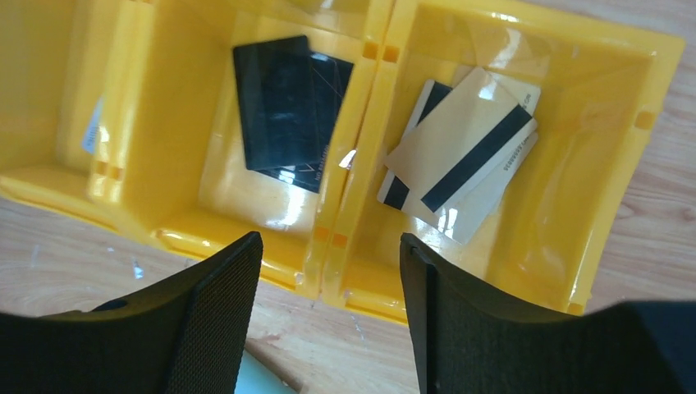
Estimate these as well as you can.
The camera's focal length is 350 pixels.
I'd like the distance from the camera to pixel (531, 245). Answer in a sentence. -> I'd say 19 centimetres.
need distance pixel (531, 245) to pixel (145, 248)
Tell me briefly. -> approx 27 centimetres
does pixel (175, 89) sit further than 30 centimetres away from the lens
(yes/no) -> No
